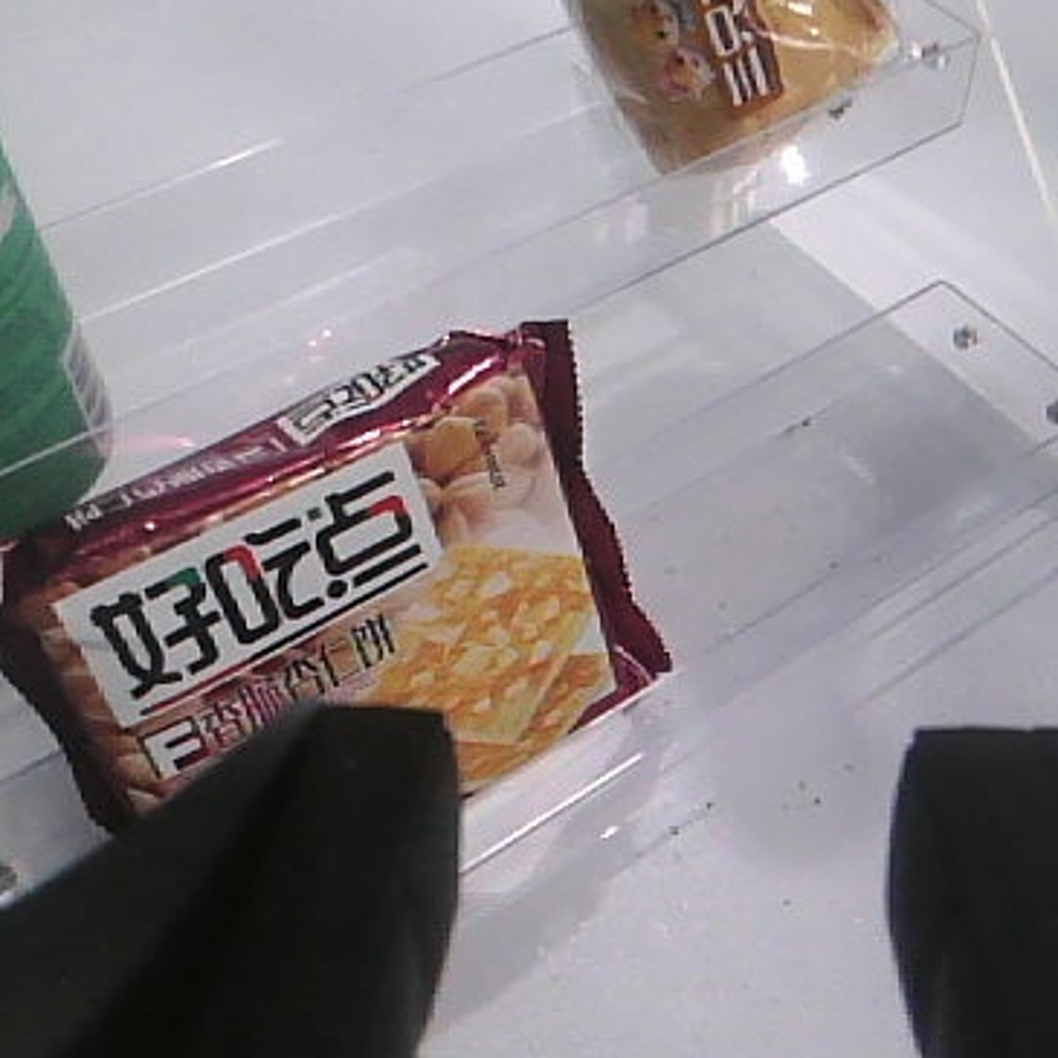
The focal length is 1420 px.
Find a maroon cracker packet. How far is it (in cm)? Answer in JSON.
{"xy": [401, 546], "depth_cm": 33.0}
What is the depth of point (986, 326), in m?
0.526
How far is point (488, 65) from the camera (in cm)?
63.5
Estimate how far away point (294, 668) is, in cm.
32.5
